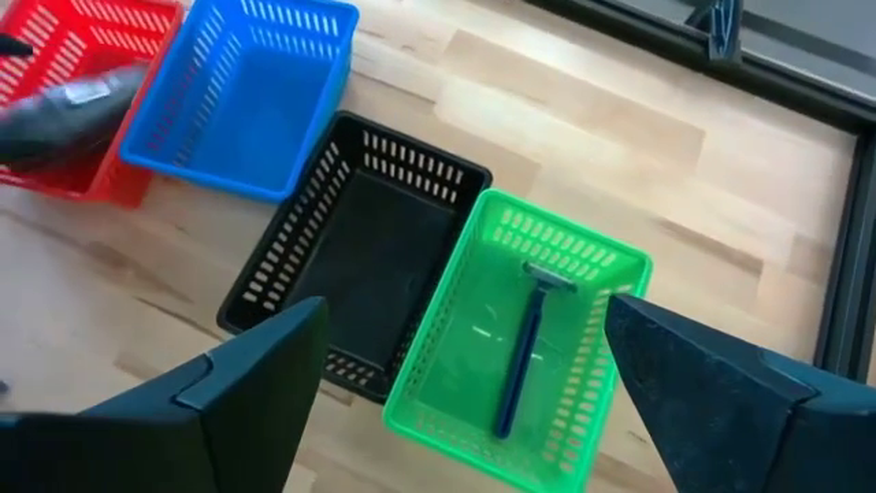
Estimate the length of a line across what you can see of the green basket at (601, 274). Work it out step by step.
Physical span ~ 15.3 cm
Edges: (475, 468), (580, 225)
Span in the image = sqrt((580 - 475)**2 + (468 - 225)**2) = 265 px
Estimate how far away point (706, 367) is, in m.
0.074
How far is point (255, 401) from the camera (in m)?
0.071
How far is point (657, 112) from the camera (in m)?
0.366
